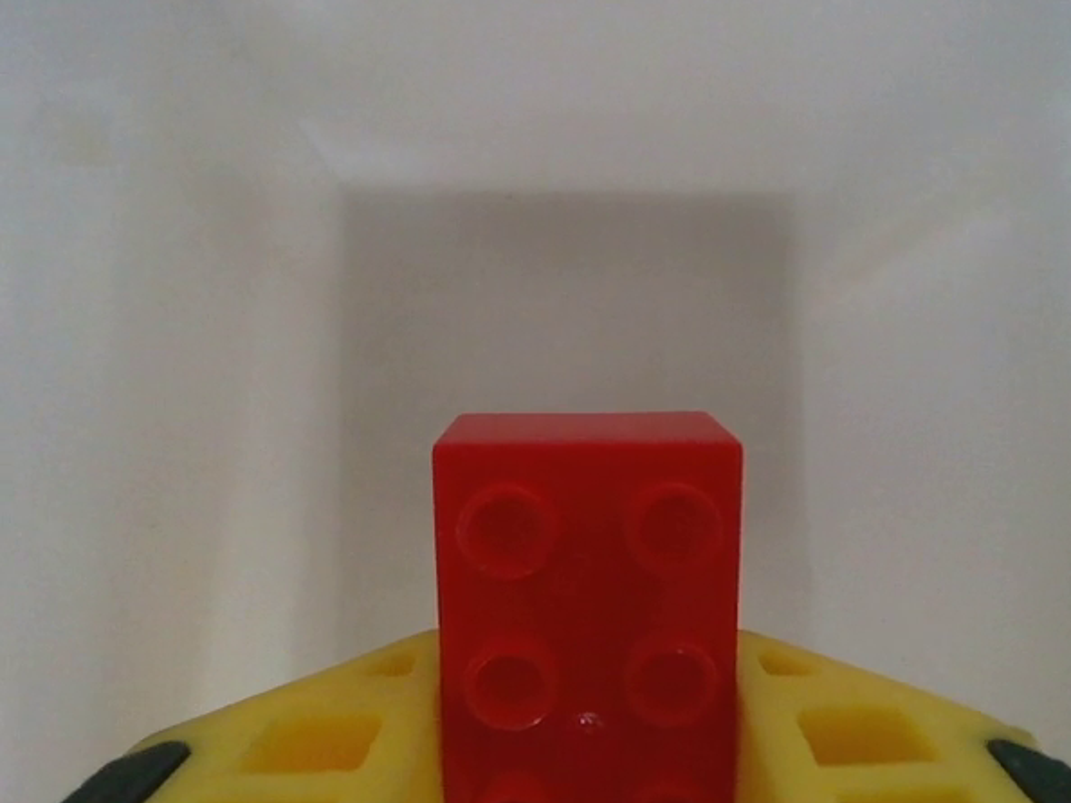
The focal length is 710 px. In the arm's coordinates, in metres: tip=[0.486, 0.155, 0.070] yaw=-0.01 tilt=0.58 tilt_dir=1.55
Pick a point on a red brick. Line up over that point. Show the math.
Red brick: pixel (588, 594)
Where the gripper would land: (582, 669)
Error right in the picture: about 0.001 m
Error up in the picture: about 0.013 m
Picture right, in the arm's axes = (cos(yaw), sin(yaw)) = (cos(-0.01), sin(-0.01)) = (1.000, -0.010)
Picture up, in the arm's axes = (-sin(yaw), cos(yaw)) = (0.010, 1.000)
Move = error right * picture right + error up * picture up = 0.001 * (1.000, -0.010) + 0.013 * (0.010, 1.000) = (0.001, 0.013) m
Target = tip + move = (0.486, 0.155) + (0.001, 0.013) = (0.487, 0.168) m
Length of the move = sqrt(0.001^2 + 0.013^2) = 0.013 m
Lined up before the move (within 0.02 m)? 0.013 < 0.02, so yes
